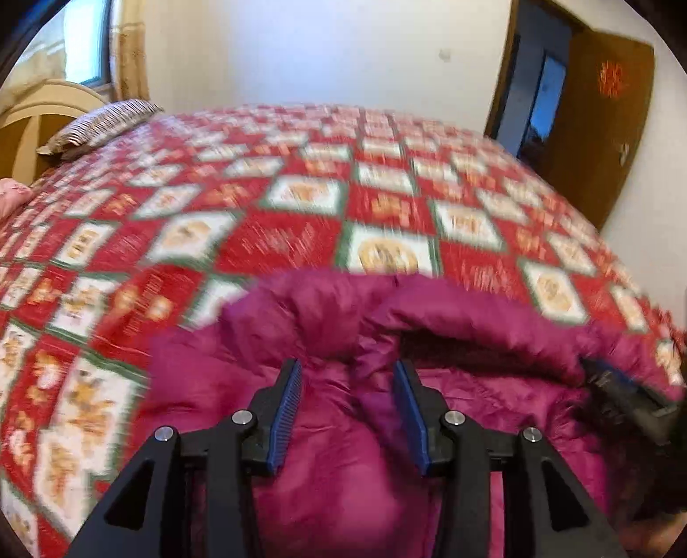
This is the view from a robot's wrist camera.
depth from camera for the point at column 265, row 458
5.8 centimetres
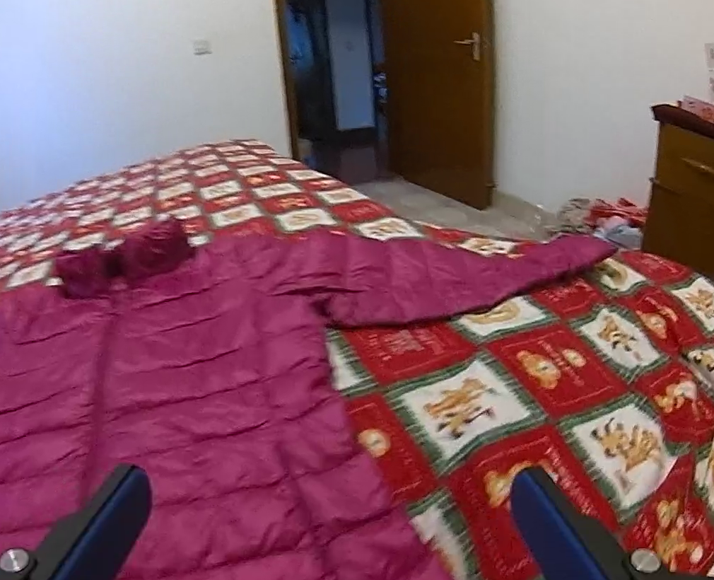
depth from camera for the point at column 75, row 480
24.6 centimetres
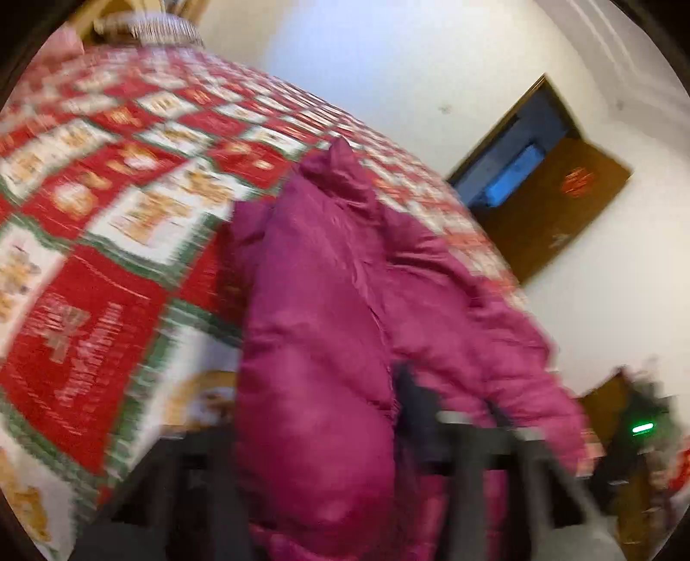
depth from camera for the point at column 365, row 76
152.1 centimetres
